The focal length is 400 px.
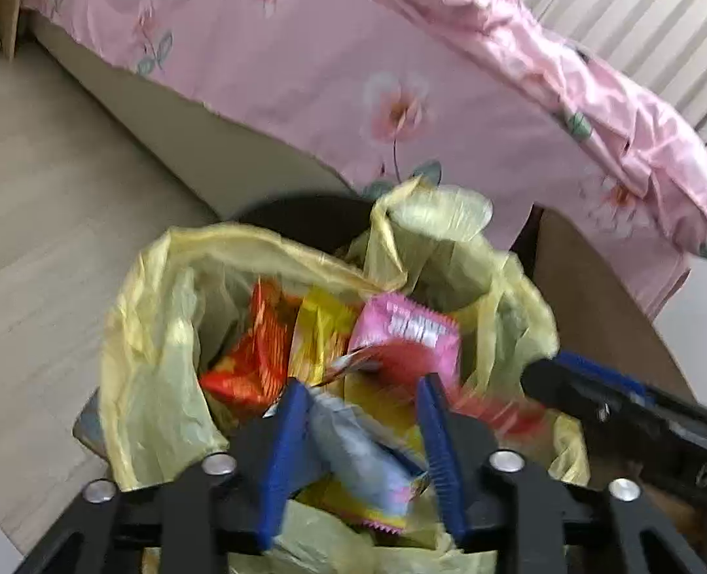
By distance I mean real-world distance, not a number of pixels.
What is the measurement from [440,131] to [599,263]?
0.875 feet

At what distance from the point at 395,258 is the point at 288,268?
7.6cm

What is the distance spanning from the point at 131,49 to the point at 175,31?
162 mm

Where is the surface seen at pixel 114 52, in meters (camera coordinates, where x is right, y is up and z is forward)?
(-0.552, 0.543, 0.692)

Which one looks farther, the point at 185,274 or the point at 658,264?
the point at 658,264

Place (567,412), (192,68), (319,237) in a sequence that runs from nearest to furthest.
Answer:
(567,412)
(319,237)
(192,68)

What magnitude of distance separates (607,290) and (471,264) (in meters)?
0.20

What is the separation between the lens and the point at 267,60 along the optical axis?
561 millimetres

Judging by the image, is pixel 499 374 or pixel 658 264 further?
pixel 658 264

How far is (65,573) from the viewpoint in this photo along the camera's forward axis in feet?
0.15

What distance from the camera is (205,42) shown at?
1.936ft

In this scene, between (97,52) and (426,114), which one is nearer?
(426,114)

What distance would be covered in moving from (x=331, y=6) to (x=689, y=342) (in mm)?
1652

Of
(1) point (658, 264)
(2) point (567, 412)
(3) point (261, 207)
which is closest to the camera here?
(2) point (567, 412)

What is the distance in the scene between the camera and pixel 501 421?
0.585ft

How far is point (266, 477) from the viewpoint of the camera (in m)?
0.08

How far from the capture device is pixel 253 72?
22.89 inches

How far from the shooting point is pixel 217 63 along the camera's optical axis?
1.968ft

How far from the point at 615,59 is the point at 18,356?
8.421 ft

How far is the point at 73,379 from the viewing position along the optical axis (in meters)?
0.52

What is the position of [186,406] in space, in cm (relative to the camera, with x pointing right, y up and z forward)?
(-5.1, -3.6, 11.1)

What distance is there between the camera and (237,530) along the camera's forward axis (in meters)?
0.06

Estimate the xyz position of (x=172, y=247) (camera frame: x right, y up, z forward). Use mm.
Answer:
(-64, 14, 133)
